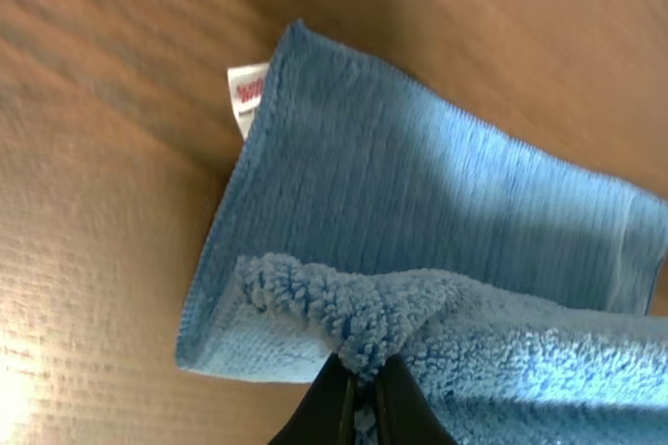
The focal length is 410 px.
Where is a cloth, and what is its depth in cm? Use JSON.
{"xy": [387, 190], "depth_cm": 18.9}
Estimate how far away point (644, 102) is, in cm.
28.4
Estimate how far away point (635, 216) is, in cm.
28.4
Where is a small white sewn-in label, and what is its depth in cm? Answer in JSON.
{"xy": [246, 77], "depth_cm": 15.8}
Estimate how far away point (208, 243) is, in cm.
15.4
